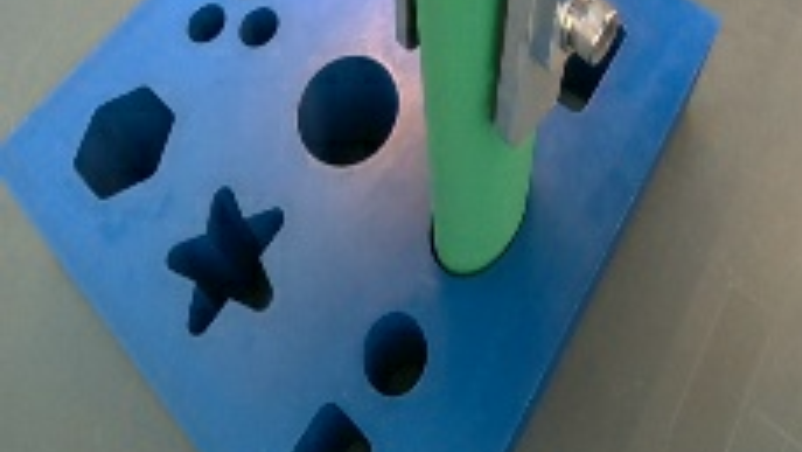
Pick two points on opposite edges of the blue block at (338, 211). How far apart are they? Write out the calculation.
True size ≈ 23.3 cm
Edges: (79, 69), (567, 338)
Size in pixels = √((567 − 79)² + (338 − 69)²) = 557 px
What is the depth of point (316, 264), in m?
0.206
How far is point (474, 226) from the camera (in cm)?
18.4
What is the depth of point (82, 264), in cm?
21.1
